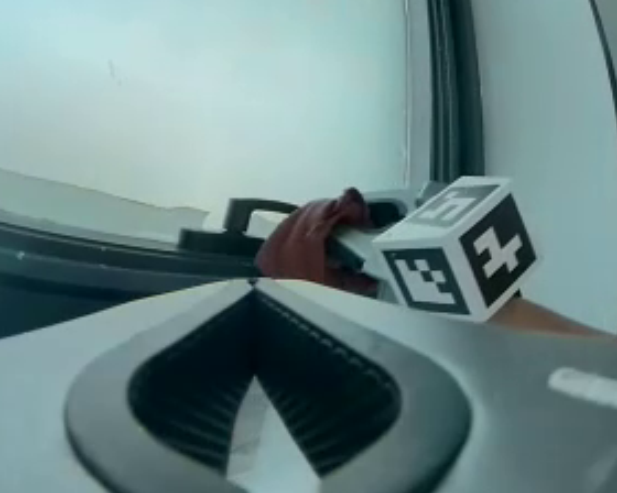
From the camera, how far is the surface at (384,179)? 58.7 centimeters
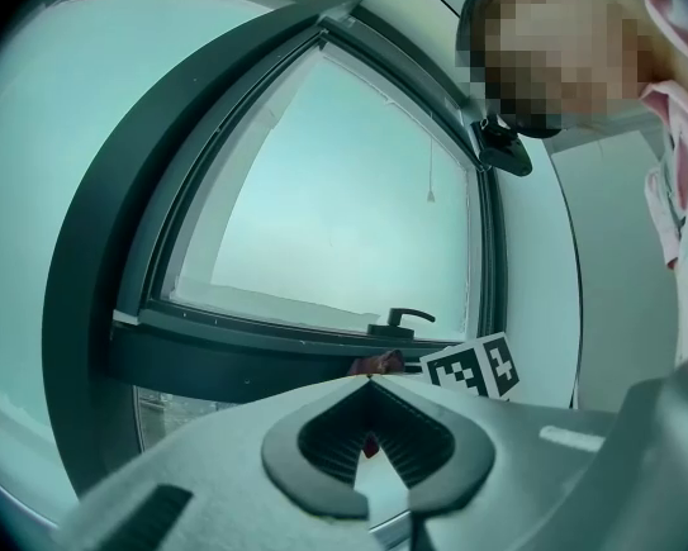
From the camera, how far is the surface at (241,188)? 29.2 centimeters
